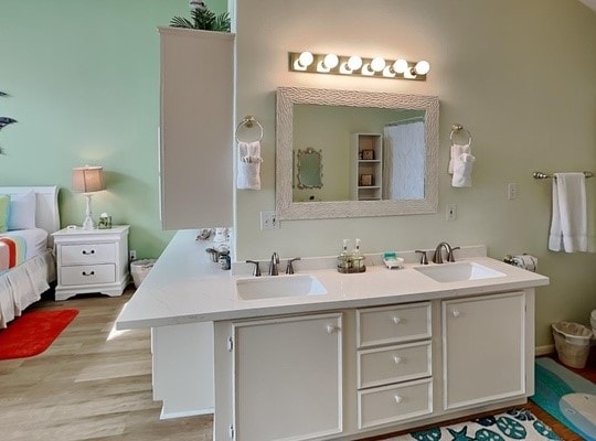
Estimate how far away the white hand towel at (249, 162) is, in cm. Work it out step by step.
Edges: (250, 142), (248, 189)
Actual span ≈ 25.0 cm
Span in the image = √((250 − 248)² + (189 − 142)²) = 47 px
Focal length ≈ 390 px
Distance = focal length × actual span / span in the image = 390 × 25.0 / 47 = 207.4 cm
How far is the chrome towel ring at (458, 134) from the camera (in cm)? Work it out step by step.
Edges: (449, 135), (471, 135)
Actual span ≈ 14.2 cm
Span in the image = 471 − 449 = 22 px
Distance = focal length × actual span / span in the image = 390 × 14.2 / 22 = 251.7 cm
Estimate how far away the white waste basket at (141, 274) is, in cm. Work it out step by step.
Edges: (155, 259), (135, 287)
Actual span ≈ 39.9 cm
Span in the image = √((155 − 135)² + (287 − 259)²) = 34 px
Distance = focal length × actual span / span in the image = 390 × 39.9 / 34 = 457.7 cm
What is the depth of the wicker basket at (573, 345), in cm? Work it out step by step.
Edges: (571, 322), (571, 368)
Actual span ≈ 31.7 cm
Span in the image = 368 − 322 = 46 px
Distance = focal length × actual span / span in the image = 390 × 31.7 / 46 = 268.8 cm
